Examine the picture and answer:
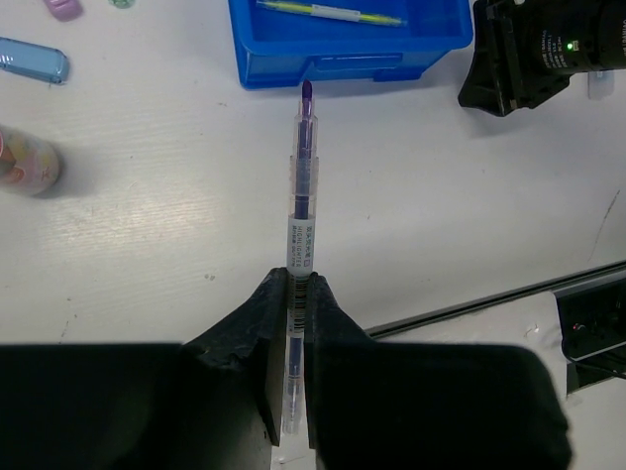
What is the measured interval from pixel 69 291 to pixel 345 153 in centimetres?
27.7

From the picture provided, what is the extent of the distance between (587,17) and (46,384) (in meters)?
0.355

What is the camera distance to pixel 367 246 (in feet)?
1.283

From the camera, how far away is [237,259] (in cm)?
36.0

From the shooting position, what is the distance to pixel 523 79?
1.054 feet

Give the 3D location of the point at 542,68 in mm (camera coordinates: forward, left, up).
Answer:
(312, -186, 134)

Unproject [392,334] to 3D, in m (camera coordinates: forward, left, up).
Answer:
(0.391, -0.080, -0.100)

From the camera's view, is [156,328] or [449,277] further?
[449,277]

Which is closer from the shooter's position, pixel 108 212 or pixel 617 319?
pixel 108 212

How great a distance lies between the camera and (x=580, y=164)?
457 mm

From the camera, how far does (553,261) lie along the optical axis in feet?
1.457

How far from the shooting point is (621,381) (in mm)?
465

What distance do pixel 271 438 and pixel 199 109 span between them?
32.8cm

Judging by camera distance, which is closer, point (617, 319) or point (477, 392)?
point (477, 392)

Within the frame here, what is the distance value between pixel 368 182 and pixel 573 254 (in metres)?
0.268

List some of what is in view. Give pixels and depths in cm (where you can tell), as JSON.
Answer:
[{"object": "blue tray", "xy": [344, 58], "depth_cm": 31.6}, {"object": "yellow pen", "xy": [329, 13], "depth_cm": 37.5}, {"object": "clear purple-tipped pen", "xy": [303, 183]}, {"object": "blue marker", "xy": [32, 60], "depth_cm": 31.3}]

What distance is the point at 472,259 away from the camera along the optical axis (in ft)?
1.375

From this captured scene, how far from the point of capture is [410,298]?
401 millimetres
